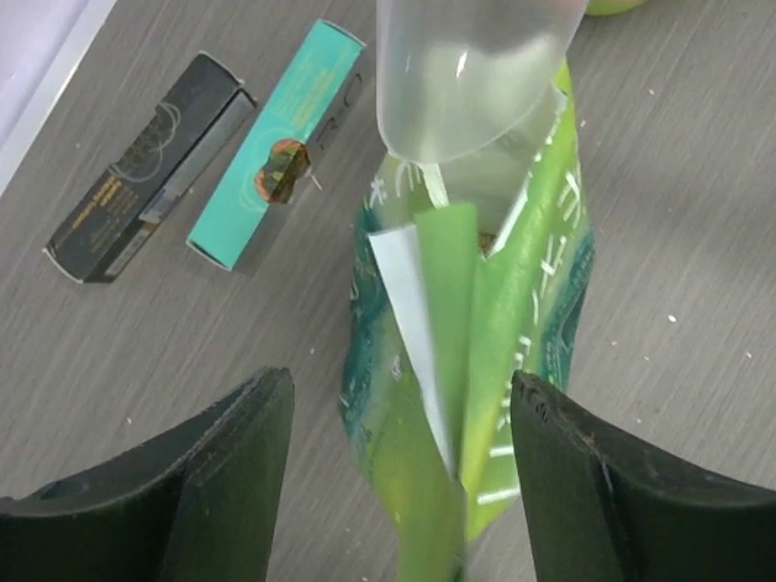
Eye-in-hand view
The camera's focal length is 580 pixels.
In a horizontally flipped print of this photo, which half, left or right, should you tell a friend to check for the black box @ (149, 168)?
Right

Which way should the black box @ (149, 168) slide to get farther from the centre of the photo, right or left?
Left

